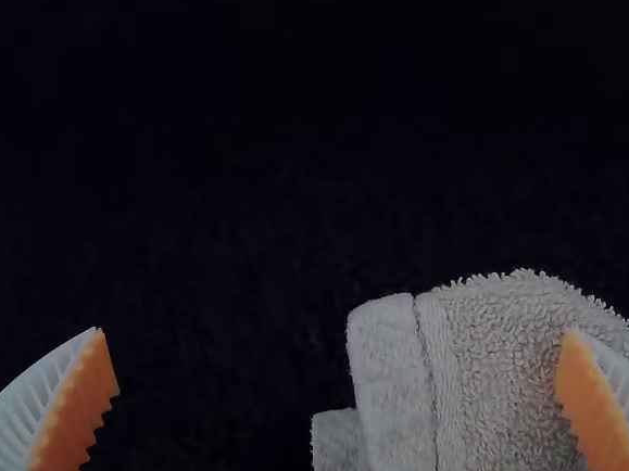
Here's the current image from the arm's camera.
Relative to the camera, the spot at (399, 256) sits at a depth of 7.2 inches.
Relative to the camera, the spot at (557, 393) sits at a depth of 4.2 inches.
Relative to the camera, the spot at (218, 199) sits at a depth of 8.0 inches.
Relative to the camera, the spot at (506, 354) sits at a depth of 4.4 inches.
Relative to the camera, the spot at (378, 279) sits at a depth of 7.1 inches.
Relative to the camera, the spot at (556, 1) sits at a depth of 9.3 inches.
